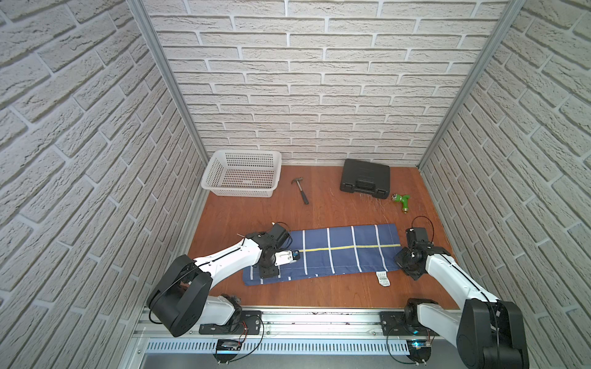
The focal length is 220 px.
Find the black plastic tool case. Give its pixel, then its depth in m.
(359, 177), 1.114 m
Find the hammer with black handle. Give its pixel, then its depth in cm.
(298, 180), 115.0 cm
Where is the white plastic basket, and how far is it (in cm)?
(234, 172), 119.0 cm
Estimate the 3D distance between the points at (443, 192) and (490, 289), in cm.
43.5
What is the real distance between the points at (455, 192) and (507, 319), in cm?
68.6
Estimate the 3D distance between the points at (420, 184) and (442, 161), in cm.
15.0
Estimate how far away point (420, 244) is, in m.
0.70
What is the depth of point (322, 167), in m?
1.23
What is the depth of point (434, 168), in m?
1.16
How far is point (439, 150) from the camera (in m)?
1.11
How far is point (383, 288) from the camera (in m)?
0.83
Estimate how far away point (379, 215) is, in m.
1.04
